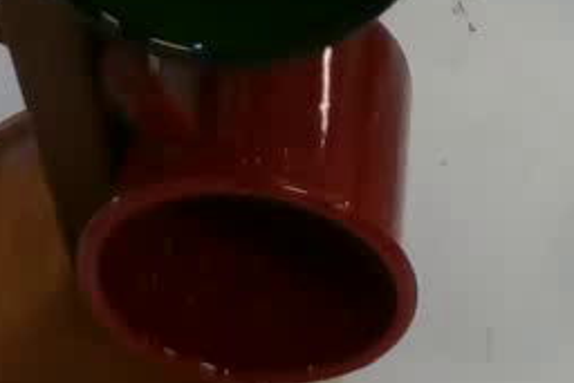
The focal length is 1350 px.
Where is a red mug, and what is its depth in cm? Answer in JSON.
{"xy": [243, 258], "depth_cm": 44.3}
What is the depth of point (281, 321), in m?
0.429
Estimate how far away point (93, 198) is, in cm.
41.1
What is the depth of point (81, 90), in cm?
36.8
